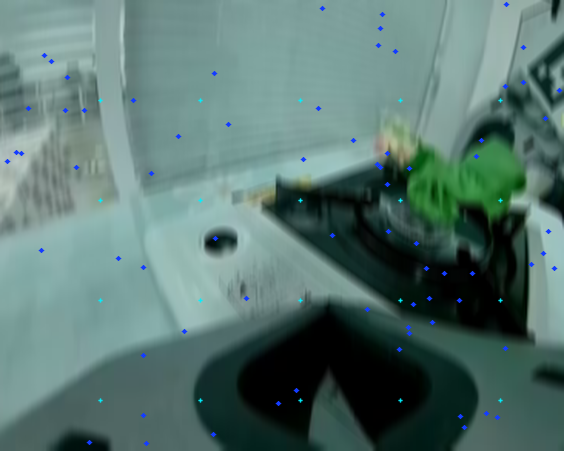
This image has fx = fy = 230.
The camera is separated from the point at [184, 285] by 13.3 cm.
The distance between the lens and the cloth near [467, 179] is 17.3 cm.
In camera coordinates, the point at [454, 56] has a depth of 76.7 cm.
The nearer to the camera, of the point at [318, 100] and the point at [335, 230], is the point at [335, 230].
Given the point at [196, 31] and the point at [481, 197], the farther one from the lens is the point at [196, 31].
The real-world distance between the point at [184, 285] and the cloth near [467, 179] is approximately 24.4 cm.
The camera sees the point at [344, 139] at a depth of 62.2 cm.
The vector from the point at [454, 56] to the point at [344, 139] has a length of 89.0 cm.
